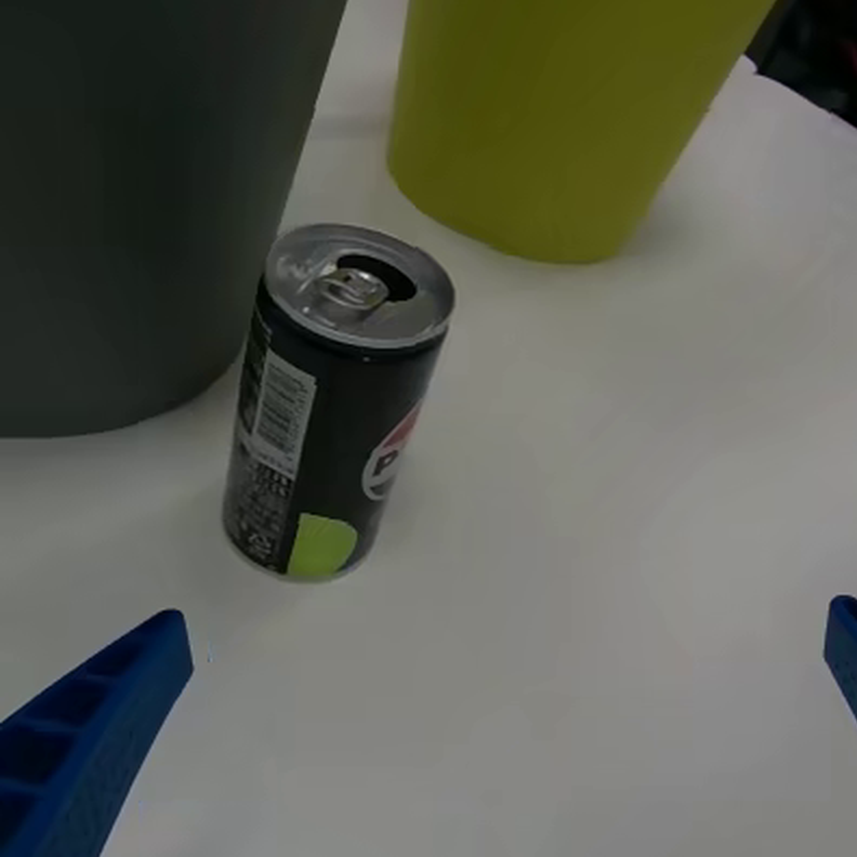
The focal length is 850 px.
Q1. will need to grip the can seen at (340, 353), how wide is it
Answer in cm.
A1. 5.0 cm or so.

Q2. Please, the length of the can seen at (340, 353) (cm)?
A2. 11.0 cm.

